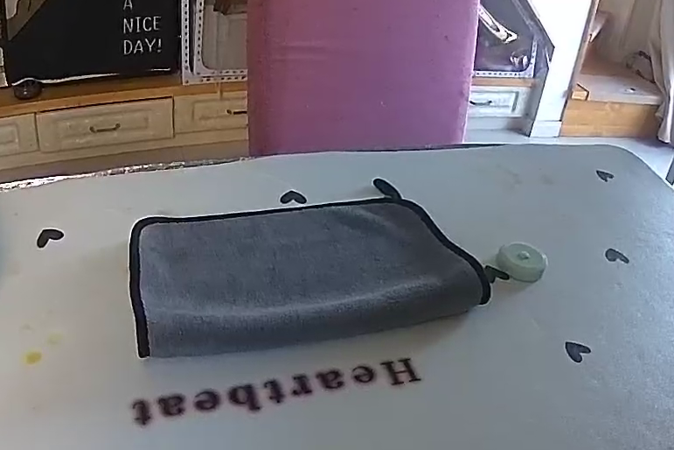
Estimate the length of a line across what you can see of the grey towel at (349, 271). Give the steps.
True size ~ 30.3 cm
Edges: (130, 290), (476, 261)
Size in pixels = sqrt((476 - 130)**2 + (290 - 261)**2) = 347 px
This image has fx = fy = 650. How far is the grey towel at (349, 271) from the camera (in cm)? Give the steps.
Depth = focal length * true size / size in pixels = 650 * 30.3 / 347 = 56.8 cm
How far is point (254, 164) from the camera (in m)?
0.740
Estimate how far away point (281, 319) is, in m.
0.515
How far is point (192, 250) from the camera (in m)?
0.583
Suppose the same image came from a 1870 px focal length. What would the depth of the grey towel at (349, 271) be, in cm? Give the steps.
Depth = focal length * true size / size in pixels = 1870 * 30.3 / 347 = 163.3 cm
